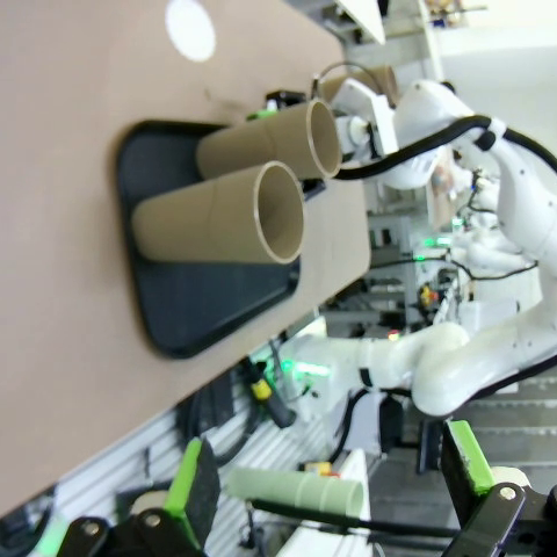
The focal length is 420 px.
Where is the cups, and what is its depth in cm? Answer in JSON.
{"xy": [219, 214], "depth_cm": 33.4}
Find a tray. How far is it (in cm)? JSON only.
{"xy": [215, 302], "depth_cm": 52.1}
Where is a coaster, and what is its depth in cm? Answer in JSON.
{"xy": [192, 28], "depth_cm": 47.2}
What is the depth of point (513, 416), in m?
4.03
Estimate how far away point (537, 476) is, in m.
3.19
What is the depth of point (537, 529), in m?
0.08
